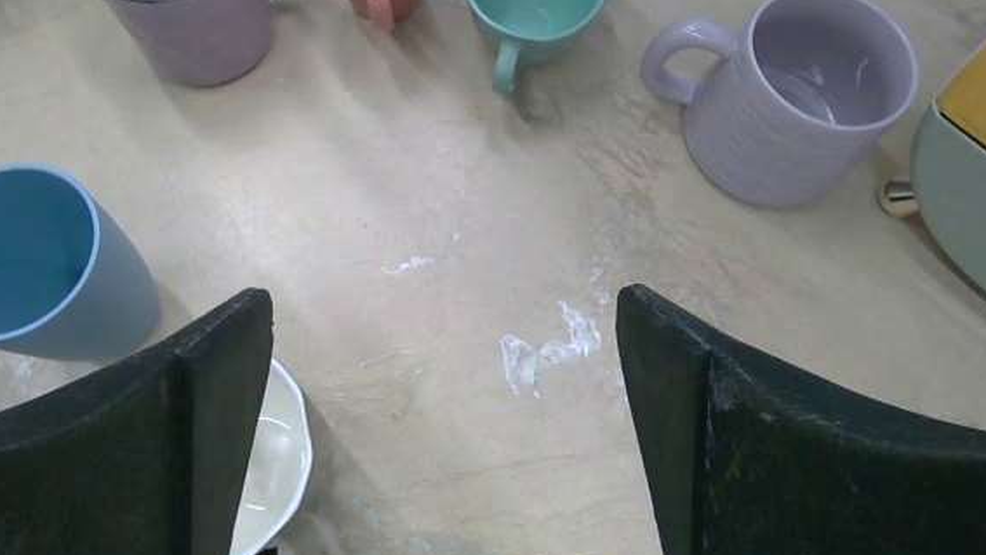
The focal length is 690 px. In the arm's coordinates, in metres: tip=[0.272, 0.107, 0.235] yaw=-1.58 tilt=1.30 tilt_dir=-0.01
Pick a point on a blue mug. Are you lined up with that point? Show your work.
Blue mug: pixel (21, 268)
Going straight down, the gripper lands at: (441, 428)
Gap right in the image ≈ -0.207 m
Gap up in the image ≈ 0.068 m
Image right, in the arm's axes = (cos(yaw), sin(yaw)) = (cos(-1.58), sin(-1.58)) = (-0.009, -1.000)
Image up, in the arm's axes = (-sin(yaw), cos(yaw)) = (1.000, -0.009)
Move = gap right × image right + gap up × image up = -0.207 × (-0.009, -1.000) + 0.068 × (1.000, -0.009) = (0.070, 0.206) m
Goal = tip + move = (0.272, 0.107) + (0.070, 0.206) = (0.342, 0.313) m
Distance to move = √(0.070² + 0.206²) = 0.218 m
Lined up (within 0.02 m)? 0.218 ≥ 0.02, so no
